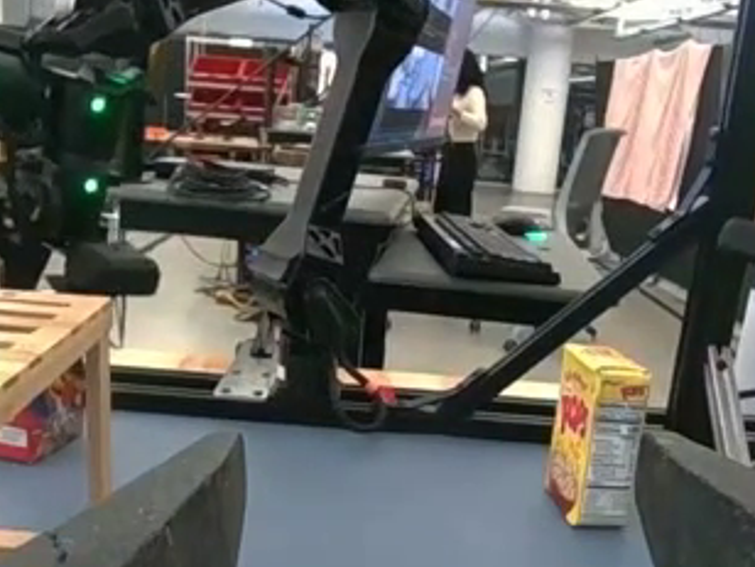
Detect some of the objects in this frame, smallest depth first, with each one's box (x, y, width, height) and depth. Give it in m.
yellow cereal box: [544, 344, 106, 181], 0.565 m
black keyboard: [414, 214, 147, 71], 1.180 m
pink cloth: [603, 42, 108, 169], 5.462 m

